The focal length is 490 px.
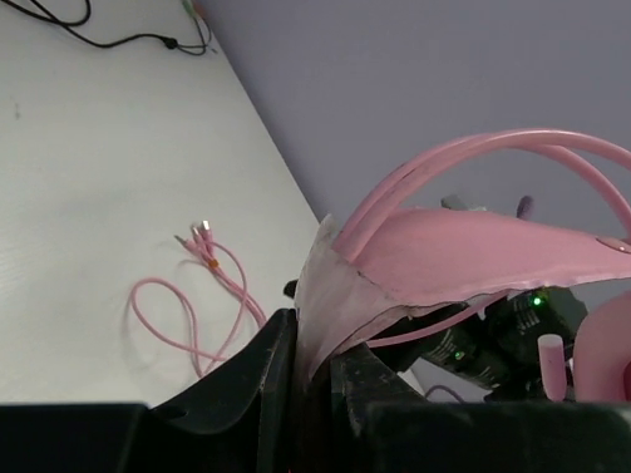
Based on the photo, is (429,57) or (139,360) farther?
(429,57)

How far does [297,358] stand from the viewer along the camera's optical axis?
11.4cm

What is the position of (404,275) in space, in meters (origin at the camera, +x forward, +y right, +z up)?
(0.129, 0.024, -0.010)

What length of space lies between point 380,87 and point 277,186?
236 millimetres

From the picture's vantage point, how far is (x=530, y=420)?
3.2 centimetres

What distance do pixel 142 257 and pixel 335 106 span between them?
0.46 metres

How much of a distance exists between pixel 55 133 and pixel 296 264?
392 millimetres

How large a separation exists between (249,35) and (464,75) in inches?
14.96

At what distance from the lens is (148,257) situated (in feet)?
1.81

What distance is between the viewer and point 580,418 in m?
0.03

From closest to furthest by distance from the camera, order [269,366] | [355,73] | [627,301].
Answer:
1. [269,366]
2. [627,301]
3. [355,73]

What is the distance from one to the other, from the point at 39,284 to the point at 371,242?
0.40 metres

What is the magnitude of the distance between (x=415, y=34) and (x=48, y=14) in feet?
1.65

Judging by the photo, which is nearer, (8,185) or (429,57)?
(8,185)

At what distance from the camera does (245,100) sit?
883mm

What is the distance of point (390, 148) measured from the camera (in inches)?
33.21

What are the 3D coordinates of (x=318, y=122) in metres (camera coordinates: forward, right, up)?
(0.879, 0.005, 0.200)

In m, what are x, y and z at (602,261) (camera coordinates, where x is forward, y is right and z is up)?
(0.159, 0.095, -0.008)

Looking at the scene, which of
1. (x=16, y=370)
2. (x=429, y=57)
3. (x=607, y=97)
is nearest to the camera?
(x=16, y=370)

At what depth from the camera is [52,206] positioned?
483 millimetres

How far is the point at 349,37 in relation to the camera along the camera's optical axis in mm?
817

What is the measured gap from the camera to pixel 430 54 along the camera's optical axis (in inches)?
30.55
